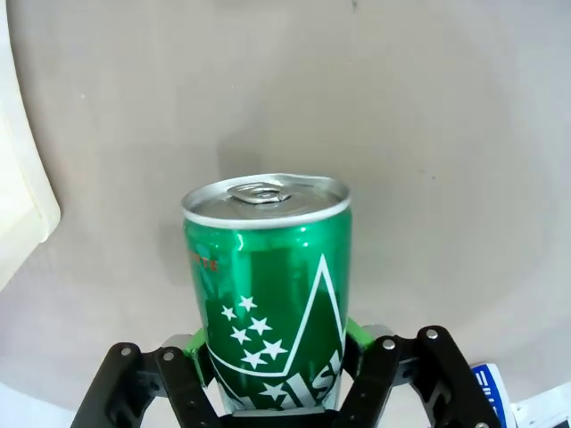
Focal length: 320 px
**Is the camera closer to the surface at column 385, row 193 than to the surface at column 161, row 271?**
yes

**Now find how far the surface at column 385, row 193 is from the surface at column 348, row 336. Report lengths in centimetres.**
6.5 cm

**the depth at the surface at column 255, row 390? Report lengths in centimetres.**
Looks like 10.0 cm.

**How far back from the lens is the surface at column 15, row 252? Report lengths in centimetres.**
Its depth is about 11.4 cm.

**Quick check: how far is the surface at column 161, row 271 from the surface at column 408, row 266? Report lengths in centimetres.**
It's about 13.6 cm.

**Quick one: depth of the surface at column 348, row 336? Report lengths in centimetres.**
12.1 cm or so.

